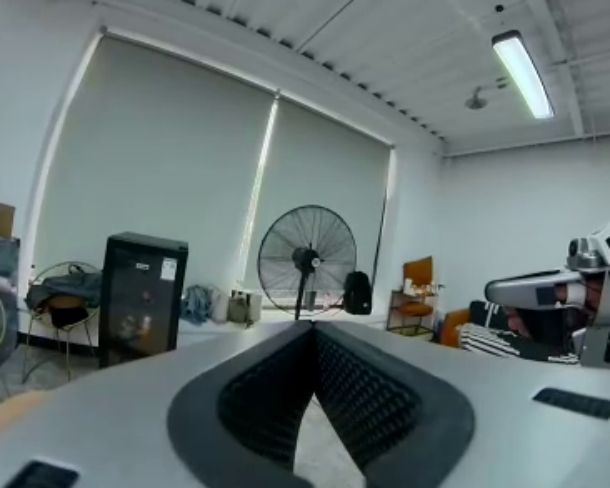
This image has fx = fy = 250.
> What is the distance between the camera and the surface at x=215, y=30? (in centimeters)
About 156.1 centimeters
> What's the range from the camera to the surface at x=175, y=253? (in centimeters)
About 115.4 centimeters
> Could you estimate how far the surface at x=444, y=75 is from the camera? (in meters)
About 1.861 meters
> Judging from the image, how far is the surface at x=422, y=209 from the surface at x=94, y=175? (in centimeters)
About 363.8 centimeters
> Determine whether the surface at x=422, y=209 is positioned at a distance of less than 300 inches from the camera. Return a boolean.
True
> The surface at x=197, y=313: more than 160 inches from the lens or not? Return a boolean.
False
